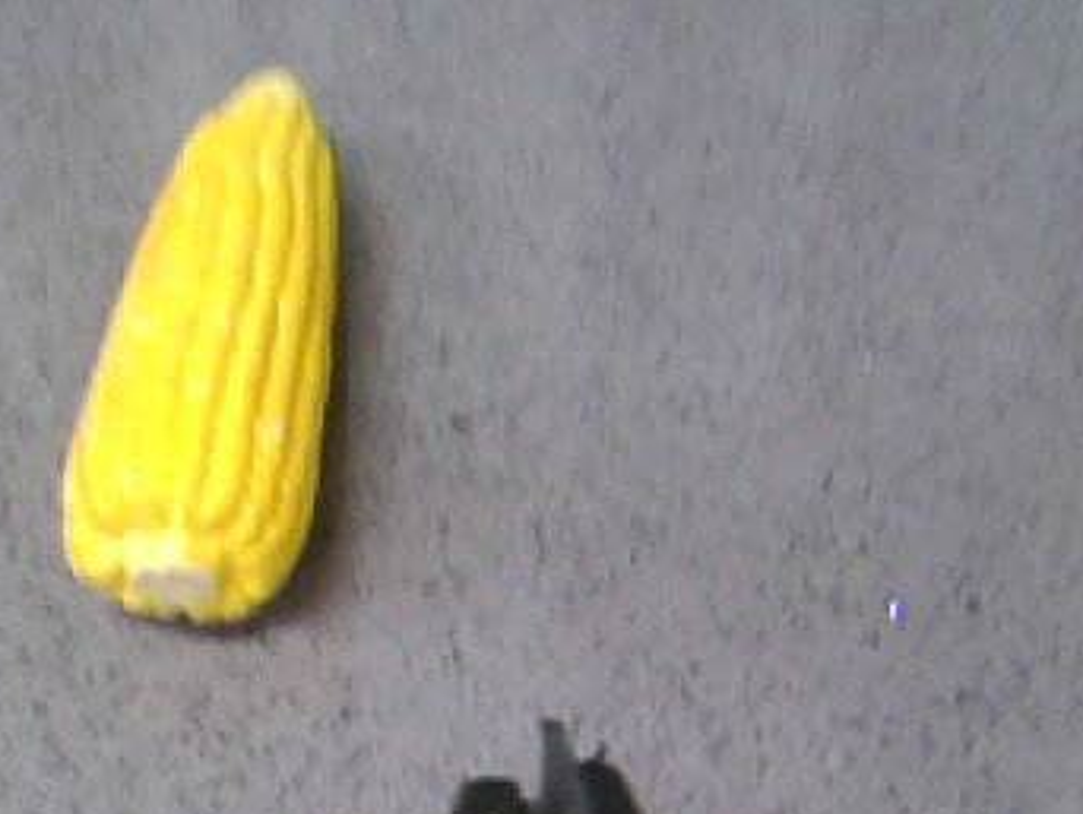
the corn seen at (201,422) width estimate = 1.9 inches.
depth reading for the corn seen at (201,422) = 12.5 inches.
